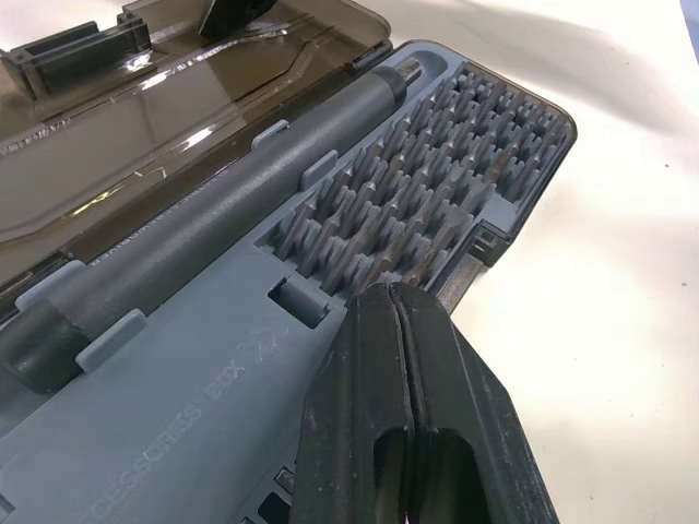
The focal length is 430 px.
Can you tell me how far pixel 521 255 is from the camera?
0.467 feet

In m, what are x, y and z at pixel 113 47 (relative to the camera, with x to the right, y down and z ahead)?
(-0.086, -0.080, 0.155)

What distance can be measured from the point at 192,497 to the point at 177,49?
0.161 metres

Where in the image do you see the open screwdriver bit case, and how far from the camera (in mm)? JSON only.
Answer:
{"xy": [217, 382], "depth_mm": 93}

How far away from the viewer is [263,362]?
9.7 centimetres

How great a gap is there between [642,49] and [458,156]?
188 millimetres

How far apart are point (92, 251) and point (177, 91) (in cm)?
7.3

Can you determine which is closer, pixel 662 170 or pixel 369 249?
pixel 369 249

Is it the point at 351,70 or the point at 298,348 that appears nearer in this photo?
the point at 298,348

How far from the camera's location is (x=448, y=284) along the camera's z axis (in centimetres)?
12.2

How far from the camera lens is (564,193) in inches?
6.44

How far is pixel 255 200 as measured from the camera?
118mm

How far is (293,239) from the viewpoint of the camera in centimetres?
11.8

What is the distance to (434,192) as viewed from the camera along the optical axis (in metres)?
0.133

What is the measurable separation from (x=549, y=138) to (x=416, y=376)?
0.122 meters

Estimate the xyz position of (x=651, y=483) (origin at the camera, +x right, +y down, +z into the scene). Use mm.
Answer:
(77, 55, 108)

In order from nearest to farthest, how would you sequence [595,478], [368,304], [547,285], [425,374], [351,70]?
[425,374] → [368,304] → [595,478] → [547,285] → [351,70]

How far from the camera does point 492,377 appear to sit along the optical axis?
66mm
